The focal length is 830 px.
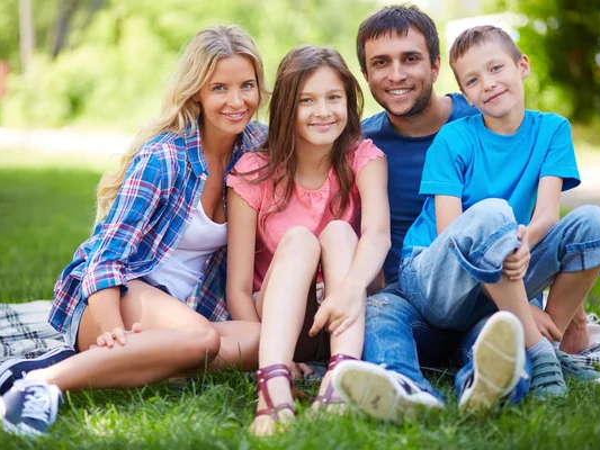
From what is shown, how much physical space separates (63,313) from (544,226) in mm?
1702

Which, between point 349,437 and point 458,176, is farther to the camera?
point 458,176

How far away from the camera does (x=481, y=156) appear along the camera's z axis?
295 centimetres

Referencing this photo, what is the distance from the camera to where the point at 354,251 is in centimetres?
278

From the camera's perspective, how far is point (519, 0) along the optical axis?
1182 centimetres

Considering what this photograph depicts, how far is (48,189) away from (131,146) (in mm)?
7904

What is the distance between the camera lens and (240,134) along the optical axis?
3.32m

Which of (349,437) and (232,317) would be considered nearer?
(349,437)

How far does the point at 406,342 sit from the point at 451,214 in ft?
1.70

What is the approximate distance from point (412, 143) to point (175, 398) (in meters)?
1.46

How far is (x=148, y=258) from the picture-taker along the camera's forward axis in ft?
9.70

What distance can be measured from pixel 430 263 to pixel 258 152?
87cm

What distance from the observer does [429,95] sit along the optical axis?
3.35 m

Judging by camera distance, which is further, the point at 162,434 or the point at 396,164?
the point at 396,164

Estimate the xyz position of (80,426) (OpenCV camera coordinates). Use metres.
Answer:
(-0.61, 0.56, 2.29)

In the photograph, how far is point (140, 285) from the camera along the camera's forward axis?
289cm

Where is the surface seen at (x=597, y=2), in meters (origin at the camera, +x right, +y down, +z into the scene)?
(4.06, -3.04, 11.37)

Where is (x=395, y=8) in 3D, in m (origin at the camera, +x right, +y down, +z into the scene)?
(0.39, -0.88, 3.38)

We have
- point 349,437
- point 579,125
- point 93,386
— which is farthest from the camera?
point 579,125

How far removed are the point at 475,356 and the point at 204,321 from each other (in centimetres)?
95

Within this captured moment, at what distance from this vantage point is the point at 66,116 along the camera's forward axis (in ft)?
66.9

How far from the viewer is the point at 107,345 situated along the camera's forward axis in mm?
2546

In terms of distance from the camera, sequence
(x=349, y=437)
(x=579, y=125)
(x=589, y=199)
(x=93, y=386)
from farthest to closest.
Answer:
(x=579, y=125), (x=589, y=199), (x=93, y=386), (x=349, y=437)
